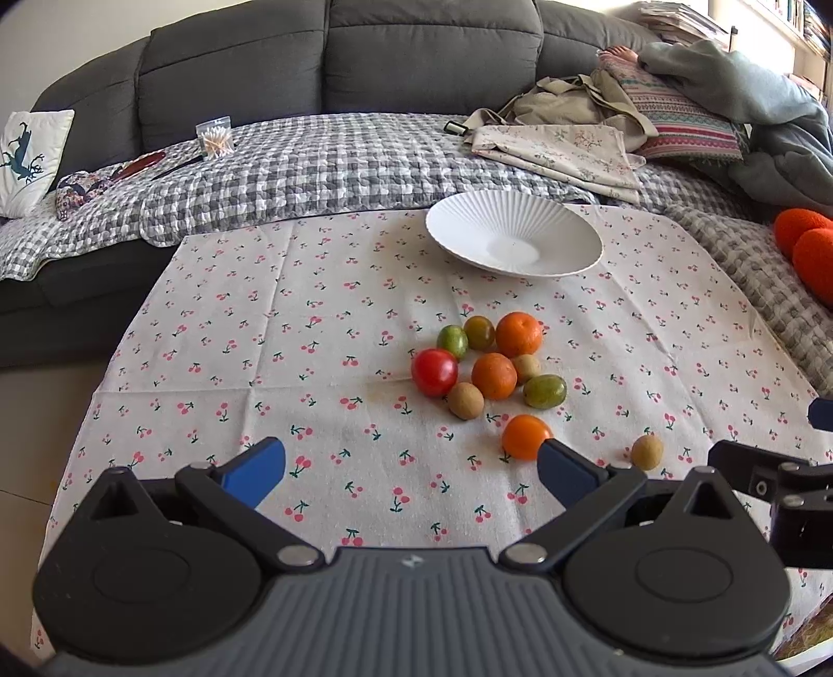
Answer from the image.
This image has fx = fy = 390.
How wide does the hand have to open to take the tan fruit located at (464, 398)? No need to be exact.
Looks like 0.03 m.
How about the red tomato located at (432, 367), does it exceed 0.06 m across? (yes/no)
no
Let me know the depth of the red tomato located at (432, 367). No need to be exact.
Estimated at 0.29 m.
